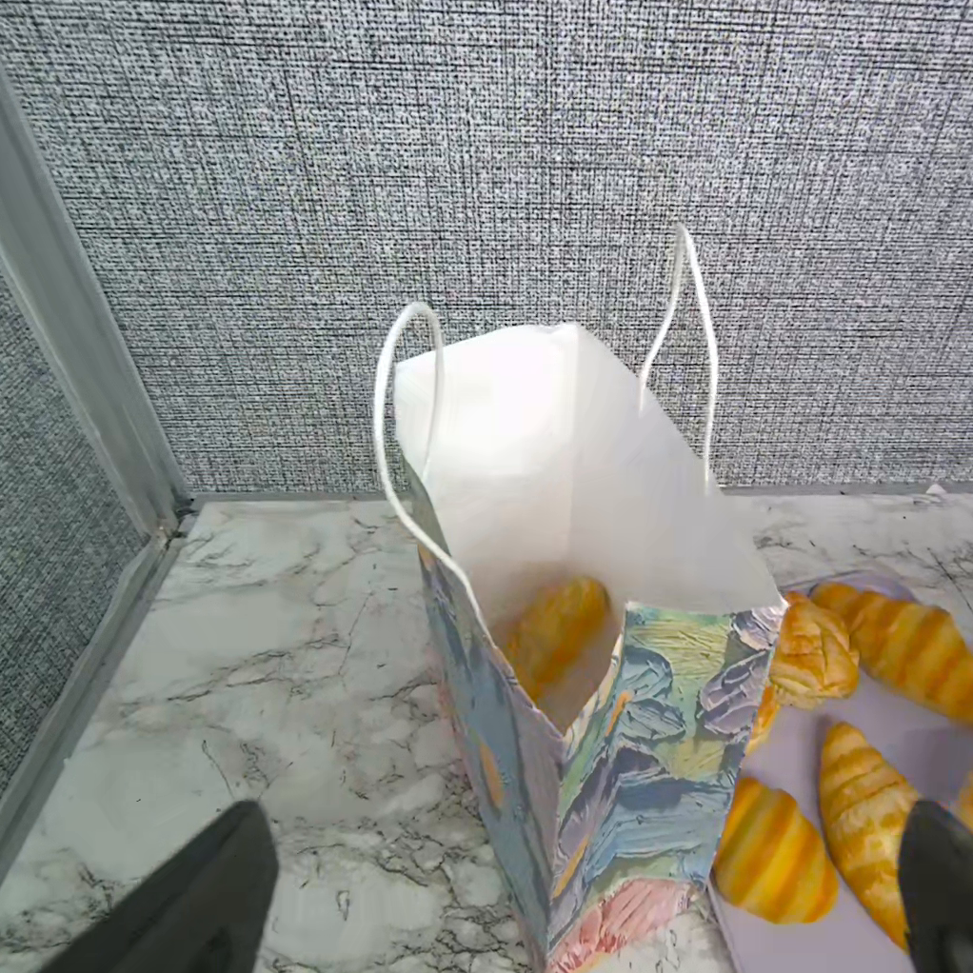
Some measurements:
claw tip to the bag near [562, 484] distance: 32.8 centimetres
